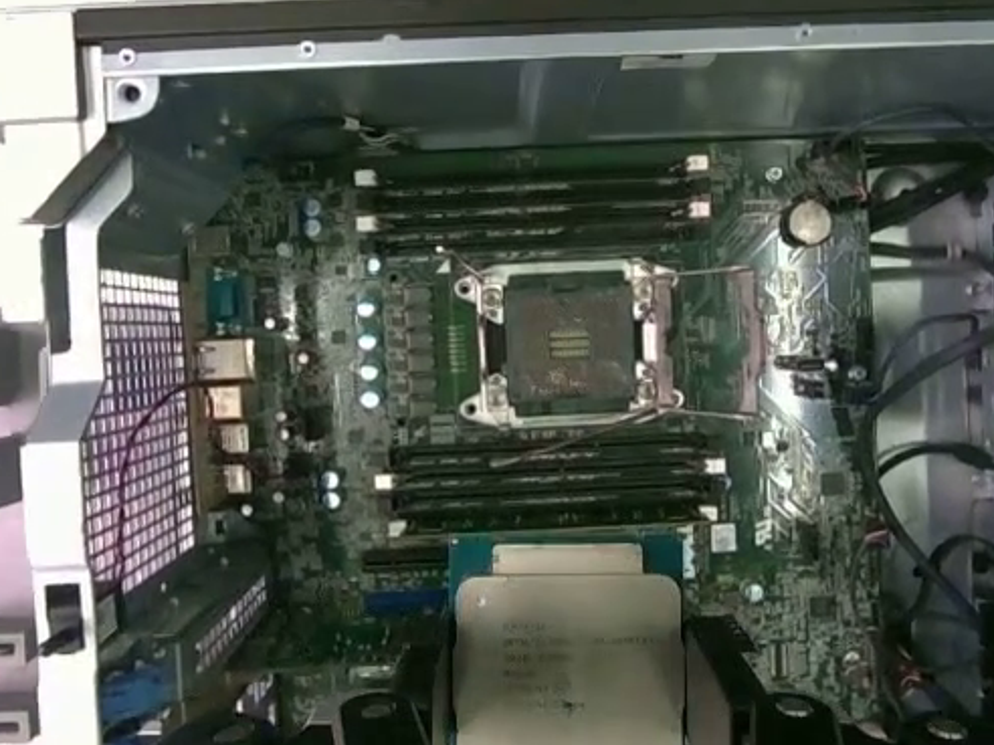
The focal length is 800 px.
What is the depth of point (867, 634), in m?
0.378
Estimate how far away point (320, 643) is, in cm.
33.3
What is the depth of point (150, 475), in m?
0.294
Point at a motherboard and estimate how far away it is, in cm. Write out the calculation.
Location: (584, 342)
Edge pixels: (193, 442), (850, 428)
Size in the image = √((850 − 193)² + (442 − 428)²) = 657 px
Real size ≈ 29.8 cm
Distance from the camera = focal length × real size ÷ size in the image = 800 × 29.8 ÷ 657 = 36.3 cm
